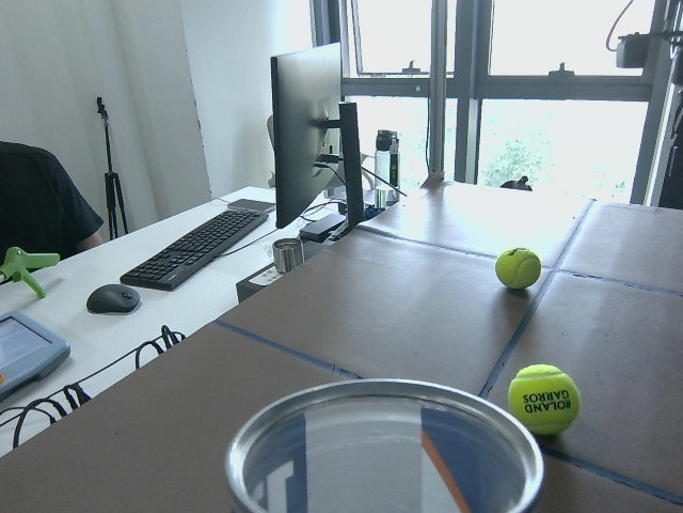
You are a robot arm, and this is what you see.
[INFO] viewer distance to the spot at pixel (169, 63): 217 centimetres
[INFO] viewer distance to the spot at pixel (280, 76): 89 centimetres
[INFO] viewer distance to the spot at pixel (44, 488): 48 centimetres
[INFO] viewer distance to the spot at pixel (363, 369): 63 centimetres
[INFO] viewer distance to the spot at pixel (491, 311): 73 centimetres
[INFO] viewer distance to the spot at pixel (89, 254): 127 centimetres
